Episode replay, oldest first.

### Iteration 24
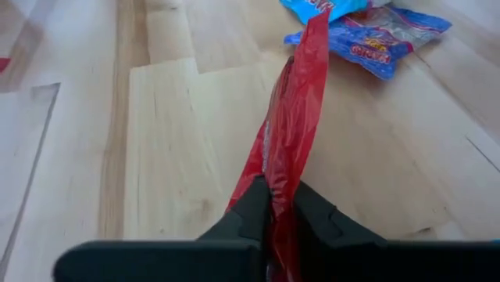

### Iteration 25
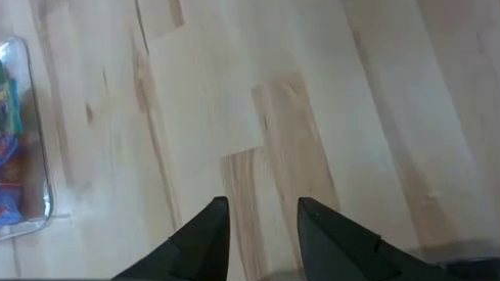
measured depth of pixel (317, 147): 25.6 centimetres
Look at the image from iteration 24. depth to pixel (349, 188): 11.1 centimetres
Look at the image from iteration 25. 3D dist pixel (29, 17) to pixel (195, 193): 29.8 centimetres
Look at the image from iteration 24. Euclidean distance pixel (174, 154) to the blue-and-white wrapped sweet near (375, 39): 13.5 centimetres
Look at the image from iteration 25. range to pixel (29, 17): 37.7 centimetres
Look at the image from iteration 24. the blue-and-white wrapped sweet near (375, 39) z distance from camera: 15.2 centimetres
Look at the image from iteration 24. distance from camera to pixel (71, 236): 10.4 centimetres
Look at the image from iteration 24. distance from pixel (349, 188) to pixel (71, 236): 11.9 centimetres
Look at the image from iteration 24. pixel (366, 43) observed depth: 15.0 centimetres
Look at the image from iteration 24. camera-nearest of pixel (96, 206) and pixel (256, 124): pixel (96, 206)
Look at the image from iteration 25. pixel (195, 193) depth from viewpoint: 28.6 centimetres
